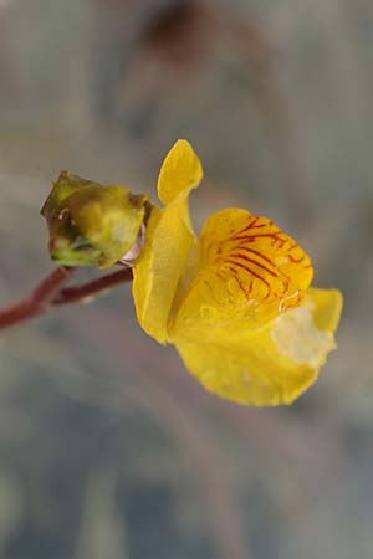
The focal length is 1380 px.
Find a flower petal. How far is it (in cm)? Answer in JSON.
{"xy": [265, 353], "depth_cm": 8.2}
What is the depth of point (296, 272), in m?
0.077
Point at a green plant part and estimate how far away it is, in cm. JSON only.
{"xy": [92, 221], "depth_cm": 6.6}
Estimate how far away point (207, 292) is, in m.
0.076
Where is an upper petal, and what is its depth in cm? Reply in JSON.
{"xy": [165, 242], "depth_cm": 7.6}
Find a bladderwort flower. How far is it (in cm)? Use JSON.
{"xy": [219, 290], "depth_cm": 7.6}
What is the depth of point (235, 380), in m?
0.084
